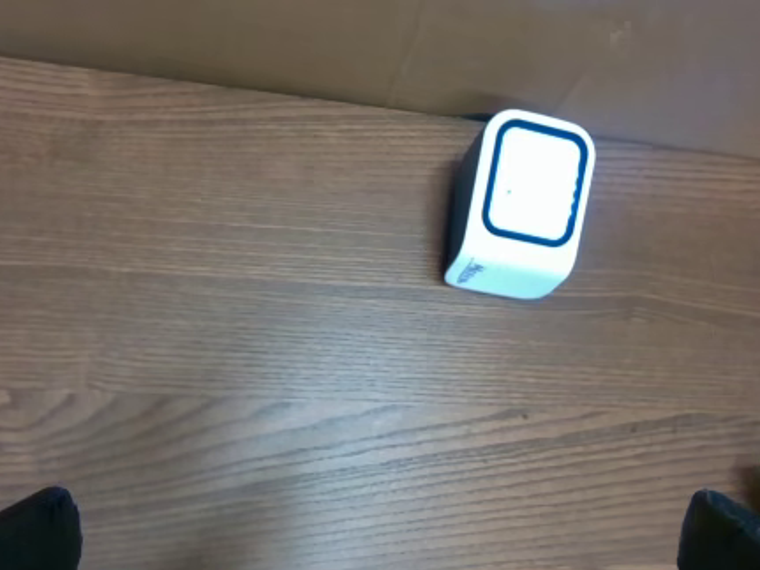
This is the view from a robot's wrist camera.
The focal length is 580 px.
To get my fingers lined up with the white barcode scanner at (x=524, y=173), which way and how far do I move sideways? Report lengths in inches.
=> Around 4.3in to the right.
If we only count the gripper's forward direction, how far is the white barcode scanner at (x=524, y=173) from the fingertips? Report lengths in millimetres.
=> The white barcode scanner at (x=524, y=173) is 349mm ahead.
